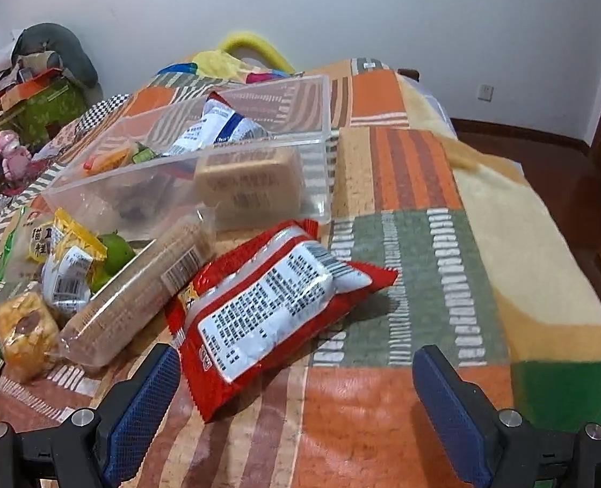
Need depth of the spot at <226, 32> from the camera. In cm, please. Number only.
132.7
Is a biscuit sleeve visible?
yes
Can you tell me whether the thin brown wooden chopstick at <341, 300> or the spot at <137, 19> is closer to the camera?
not found
Camera distance of the red packet at <272, 306>, in cm? Number only.
15.0
Work out how far the spot at <530, 217> is from the camera's viewpoint. In cm, please. Number only.
22.5
